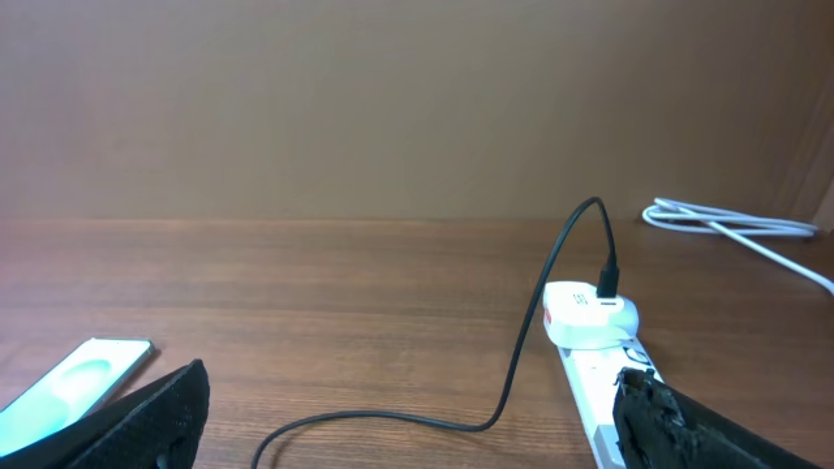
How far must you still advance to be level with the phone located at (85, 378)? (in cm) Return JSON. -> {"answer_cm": 18.9}
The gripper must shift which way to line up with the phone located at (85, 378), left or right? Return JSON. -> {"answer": "left"}
